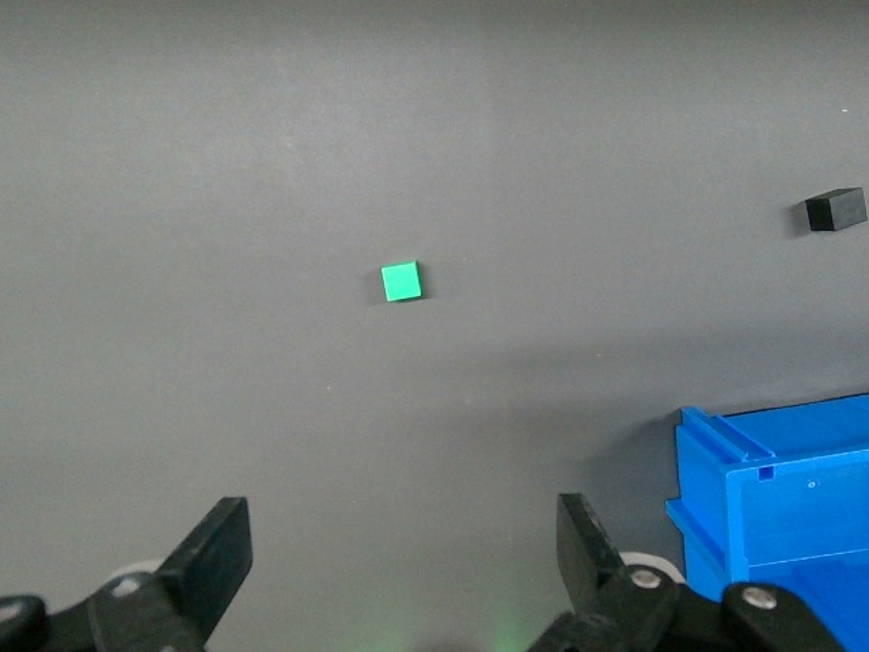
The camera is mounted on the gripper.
If someone named the wrong side of the black cube at pixel x=837, y=209 for the green cube at pixel x=402, y=285 from the camera's view, which side would a correction say: right or left?

Left

If the photo were rotated 180 degrees, would the green cube at pixel x=402, y=285 be to the left or right of the black cube at pixel x=837, y=209?

Right

